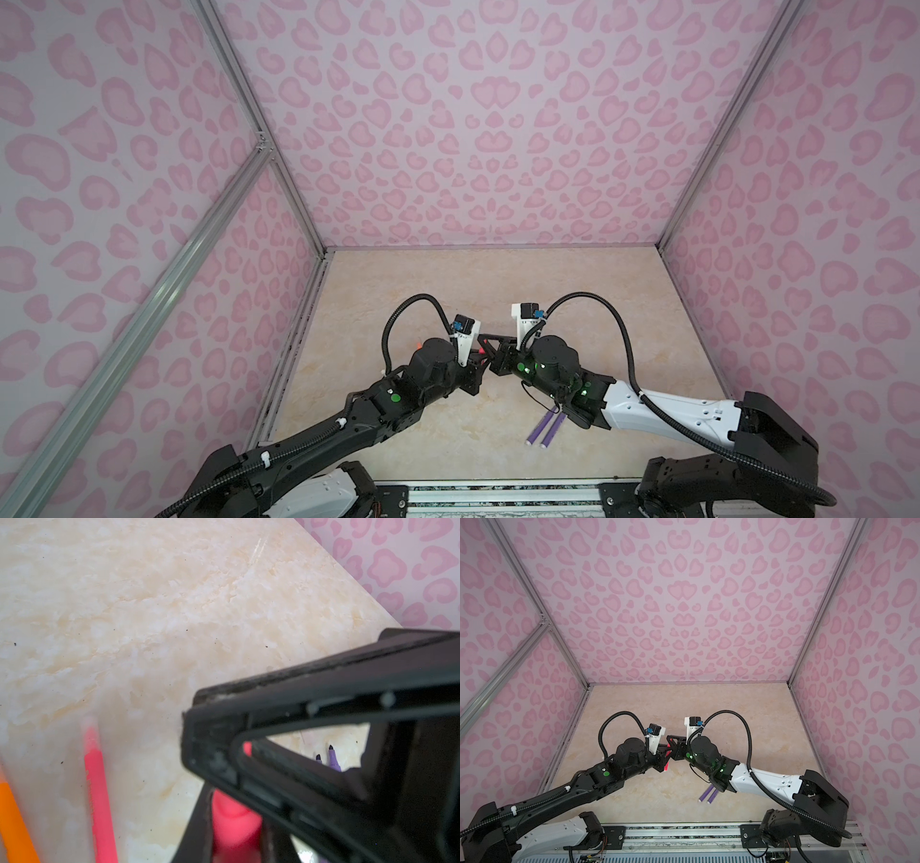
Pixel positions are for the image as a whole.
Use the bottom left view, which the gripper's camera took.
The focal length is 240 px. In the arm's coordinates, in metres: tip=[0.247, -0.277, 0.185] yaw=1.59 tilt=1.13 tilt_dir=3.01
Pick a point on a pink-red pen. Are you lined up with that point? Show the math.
Pink-red pen: pixel (235, 814)
Spot straight below the gripper: (175, 825)
Offset right in the image ~ -0.006 m (measured parallel to the ground, though from here the point appears right of the landing spot)
Offset up in the image ~ -0.009 m (measured parallel to the ground, though from here the point appears above the landing spot)
Image right, in the arm's axes = (cos(yaw), sin(yaw)) = (cos(1.59), sin(1.59)) = (-0.019, 1.000)
Image up, in the arm's axes = (-sin(yaw), cos(yaw)) = (-1.000, -0.019)
Move = offset right * image right + offset up * image up = -0.006 * (-0.019, 1.000) + (-0.009) * (-1.000, -0.019) = (0.009, -0.006) m
New position = tip + move = (0.247, -0.277) + (0.009, -0.006) = (0.256, -0.283) m
Length of the move = sqrt(0.009**2 + (-0.006)**2) = 0.011 m
Lined up (within 0.02 m)? 0.011 < 0.02, so yes
